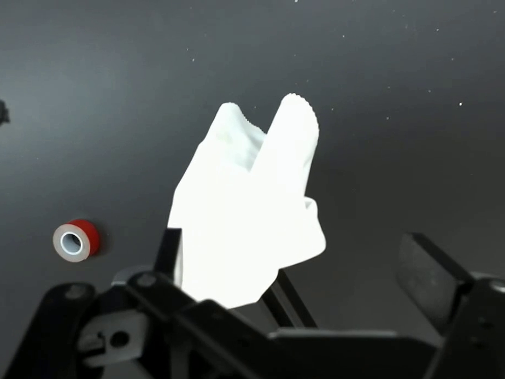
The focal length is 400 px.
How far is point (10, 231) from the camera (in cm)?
55.6
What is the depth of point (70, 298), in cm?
10.4
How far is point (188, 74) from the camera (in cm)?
44.8
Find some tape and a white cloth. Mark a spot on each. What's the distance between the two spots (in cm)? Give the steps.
Tape: at (76, 235), depth ≈ 53.1 cm
White cloth: at (244, 214), depth ≈ 21.9 cm
Gap in the image plane ≈ 20.6 cm
Depth gap = 53.1 - 21.9 = 31.2 cm
Straight-line distance = sqrt(gap in the image plane^2 + depth gap^2) = sqrt(20.6^2 + 31.2^2) = 37.4 cm
